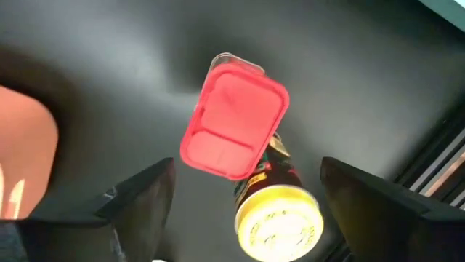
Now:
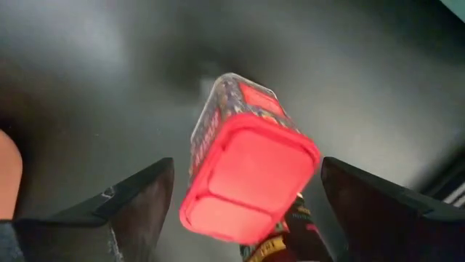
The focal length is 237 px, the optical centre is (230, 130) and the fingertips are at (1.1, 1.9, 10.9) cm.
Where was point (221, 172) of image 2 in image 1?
[210, 110]
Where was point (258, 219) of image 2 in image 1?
[241, 152]
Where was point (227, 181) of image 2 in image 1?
[216, 117]
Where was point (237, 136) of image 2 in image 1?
[220, 78]
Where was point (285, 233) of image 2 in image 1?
[267, 170]
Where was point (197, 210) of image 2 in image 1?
[192, 144]
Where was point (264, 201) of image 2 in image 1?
[245, 135]
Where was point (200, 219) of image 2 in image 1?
[196, 153]
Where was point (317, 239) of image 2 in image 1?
[294, 177]
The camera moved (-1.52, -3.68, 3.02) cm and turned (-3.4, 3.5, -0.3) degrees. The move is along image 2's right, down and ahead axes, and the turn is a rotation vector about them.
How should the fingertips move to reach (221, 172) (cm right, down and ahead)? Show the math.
Same point in image 1: (210, 110)
Lens distortion: small
Without the rotation = (210, 110) rotated by (3.4, -3.5, 0.3) degrees = (195, 95)
Disparity in y = 95 - 172 = -77 px
Pixels from centre = 95 - 130 = -35 px
Depth = (focal length × move down - pixels from centre × move ahead) / disparity = (237 × (-3.68) - (-35) × 3.02) / (-77) = (-872.16 - (-105.7)) / (-77) = -766.46 / (-77) = 10.0 cm
Right of the camera = (x - centre x) × depth / focal length = (221 - 230) × 10.0 / 237 = -0.4 cm
Down from the camera = (y - centre y) × depth / focal length = (172 - 130) × 10.0 / 237 = 1.8 cm
From the fingertips = (right, down, depth) - fingertips = (-0.4, 1.8, 10.0) - (1.1, 1.9, 10.9) = (-1.5, -0.1, -0.9) cm
Would the fingertips close on that exact spot? yes
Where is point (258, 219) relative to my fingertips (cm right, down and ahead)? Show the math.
Same point in image 1: (241, 152)
Lens distortion: small
Without the rotation = (241, 152) rotated by (3.4, -3.5, 0.3) degrees = (226, 138)
Disparity in y = 138 - 219 = -81 px
Pixels from centre = 138 - 130 = 8 px
Depth = (focal length × move down - pixels from centre × move ahead) / disparity = (237 × (-3.68) - 8 × 3.02) / (-81) = (-872.16 - 24.16) / (-81) = -896.32 / (-81) = 11.1 cm
Right of the camera = (x - centre x) × depth / focal length = (258 - 230) × 11.1 / 237 = 1.3 cm
Down from the camera = (y - centre y) × depth / focal length = (219 - 130) × 11.1 / 237 = 4.2 cm
From the fingertips = (right, down, depth) - fingertips = (1.3, 4.2, 11.1) - (1.1, 1.9, 10.9) = (0.2, 2.3, 0.2) cm
Would the fingertips close on that exact spot? no
